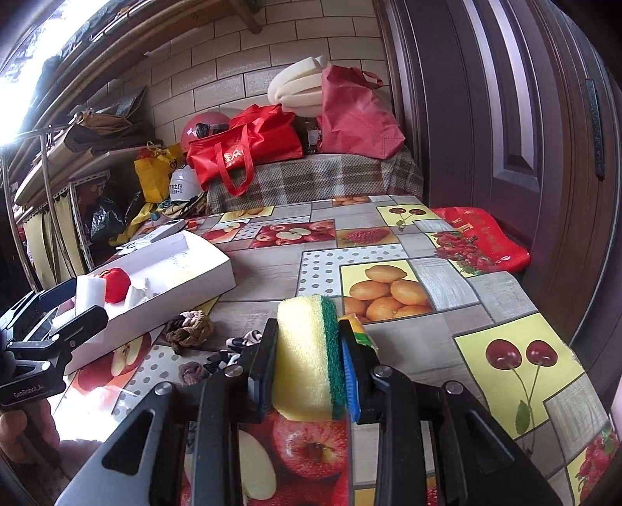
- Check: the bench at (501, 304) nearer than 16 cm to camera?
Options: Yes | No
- No
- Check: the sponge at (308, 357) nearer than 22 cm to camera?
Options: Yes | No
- Yes
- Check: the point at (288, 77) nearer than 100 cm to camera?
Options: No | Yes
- Yes
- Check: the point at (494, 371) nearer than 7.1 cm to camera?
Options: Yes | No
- No
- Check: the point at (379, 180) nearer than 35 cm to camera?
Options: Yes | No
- No
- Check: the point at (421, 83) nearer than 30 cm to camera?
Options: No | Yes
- No
